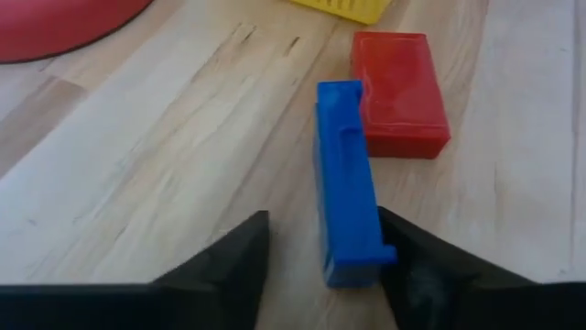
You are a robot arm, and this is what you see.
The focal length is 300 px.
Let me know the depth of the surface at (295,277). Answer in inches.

4.0in

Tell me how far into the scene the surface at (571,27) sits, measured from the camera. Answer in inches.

6.2in

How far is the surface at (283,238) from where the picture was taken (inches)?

4.3in

